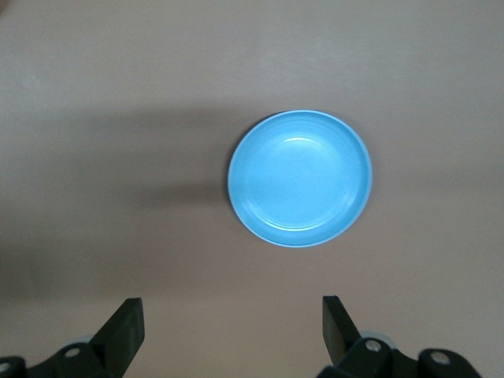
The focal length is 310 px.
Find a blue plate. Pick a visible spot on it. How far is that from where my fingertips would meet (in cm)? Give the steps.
Where the fingertips would meet: pixel (233, 301), depth: about 16.4 cm
Blue plate: pixel (300, 175), depth: about 43.8 cm
Forward = object depth - fingertip depth = 43.8 - 16.4 = 27.4 cm
Right of the fingertips: about 7.8 cm
Down from the fingertips: about -8.1 cm
Total distance = sqrt(forward^2 + right^2 + down^2) = sqrt(27.4^2 + 7.8^2 + (-8.1)^2) = 29.6 cm
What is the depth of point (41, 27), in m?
0.380
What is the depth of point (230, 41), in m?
0.389
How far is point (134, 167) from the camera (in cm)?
43.5
